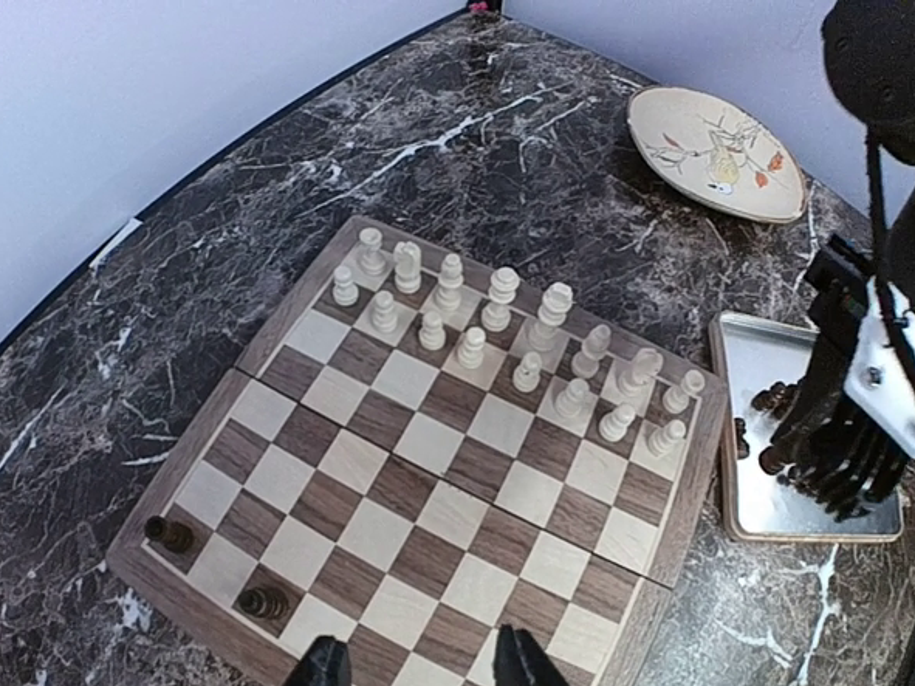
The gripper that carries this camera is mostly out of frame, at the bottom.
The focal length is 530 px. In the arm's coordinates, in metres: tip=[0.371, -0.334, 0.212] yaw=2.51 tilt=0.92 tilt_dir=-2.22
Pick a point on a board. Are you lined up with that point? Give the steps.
Board: at (421, 507)
Going straight down, the gripper lands at: (414, 646)
Error right in the picture ≈ 0.004 m
Error up in the picture ≈ 0.074 m
Picture right, in the arm's axes = (cos(yaw), sin(yaw)) = (cos(2.51), sin(2.51)) = (-0.807, 0.590)
Picture up, in the arm's axes = (-sin(yaw), cos(yaw)) = (-0.590, -0.807)
Move = error right × picture right + error up × picture up = 0.004 × (-0.807, 0.590) + 0.074 × (-0.590, -0.807) = (-0.047, -0.057) m
Target = tip + move = (0.371, -0.334) + (-0.047, -0.057) = (0.324, -0.391) m
Distance to move = √((-0.047)² + (-0.057)²) = 0.074 m
Lined up (within 0.02 m)? 0.074 ≥ 0.02, so no
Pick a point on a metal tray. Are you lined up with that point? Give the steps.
Metal tray: at (759, 352)
Going straight down, the gripper lands at: (414, 646)
Error right in the picture ≈ 0.266 m
Error up in the picture ≈ 0.181 m
Picture right, in the arm's axes = (cos(yaw), sin(yaw)) = (cos(2.51), sin(2.51)) = (-0.807, 0.590)
Picture up, in the arm's axes = (-sin(yaw), cos(yaw)) = (-0.590, -0.807)
Move = error right × picture right + error up × picture up = 0.266 × (-0.807, 0.590) + 0.181 × (-0.590, -0.807) = (-0.321, 0.011) m
Target = tip + move = (0.371, -0.334) + (-0.321, 0.011) = (0.050, -0.323) m
Distance to move = √((-0.321)² + 0.011²) = 0.321 m
Lined up (within 0.02 m)? 0.321 ≥ 0.02, so no
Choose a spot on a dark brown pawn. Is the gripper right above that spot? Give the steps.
Dark brown pawn: at (174, 535)
Going straight down, the gripper lands at: (414, 646)
Error right in the picture ≈ -0.127 m
Error up in the picture ≈ 0.051 m
Picture right, in the arm's axes = (cos(yaw), sin(yaw)) = (cos(2.51), sin(2.51)) = (-0.807, 0.590)
Picture up, in the arm's axes = (-sin(yaw), cos(yaw)) = (-0.590, -0.807)
Move = error right × picture right + error up × picture up = -0.127 × (-0.807, 0.590) + 0.051 × (-0.590, -0.807) = (0.072, -0.116) m
Target = tip + move = (0.371, -0.334) + (0.072, -0.116) = (0.443, -0.450) m
Distance to move = √(0.072² + (-0.116)²) = 0.137 m
Lined up (within 0.02 m)? 0.137 ≥ 0.02, so no
